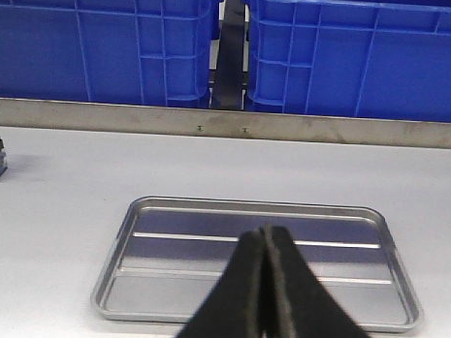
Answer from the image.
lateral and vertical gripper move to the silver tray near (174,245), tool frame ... left by 7 centimeters / down by 16 centimeters
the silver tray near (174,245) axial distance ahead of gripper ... 25 centimeters
